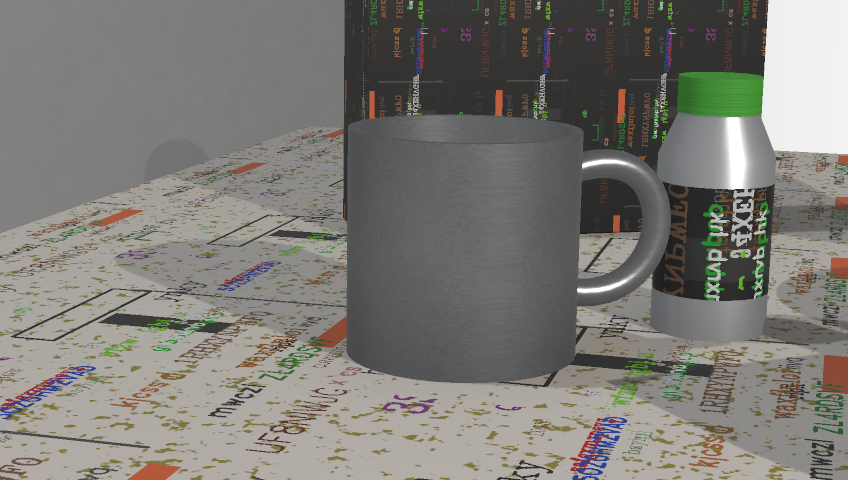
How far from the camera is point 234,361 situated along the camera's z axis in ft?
1.70

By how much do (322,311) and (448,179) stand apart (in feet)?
0.40

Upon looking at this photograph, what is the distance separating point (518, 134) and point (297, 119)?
391.1cm

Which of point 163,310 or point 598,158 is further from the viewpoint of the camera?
point 163,310

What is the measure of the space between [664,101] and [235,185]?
257 millimetres

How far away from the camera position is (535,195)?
1.619ft

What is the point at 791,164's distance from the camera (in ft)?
3.24

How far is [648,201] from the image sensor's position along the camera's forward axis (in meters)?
0.54

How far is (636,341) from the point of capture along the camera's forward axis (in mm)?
553

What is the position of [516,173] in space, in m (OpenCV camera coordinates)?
(0.029, -0.021, 0.488)

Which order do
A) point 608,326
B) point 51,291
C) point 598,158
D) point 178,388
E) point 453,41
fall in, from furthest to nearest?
point 453,41, point 51,291, point 608,326, point 598,158, point 178,388

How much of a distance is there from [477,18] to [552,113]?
5.8 centimetres

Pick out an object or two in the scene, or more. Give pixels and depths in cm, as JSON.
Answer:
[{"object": "mug", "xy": [479, 244], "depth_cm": 49.0}]

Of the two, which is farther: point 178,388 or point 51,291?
point 51,291

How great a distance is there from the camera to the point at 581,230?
2.451 feet

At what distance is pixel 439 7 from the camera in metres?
0.71

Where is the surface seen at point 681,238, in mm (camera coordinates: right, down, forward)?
(92, -1, 553)

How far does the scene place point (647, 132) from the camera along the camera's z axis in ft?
2.45
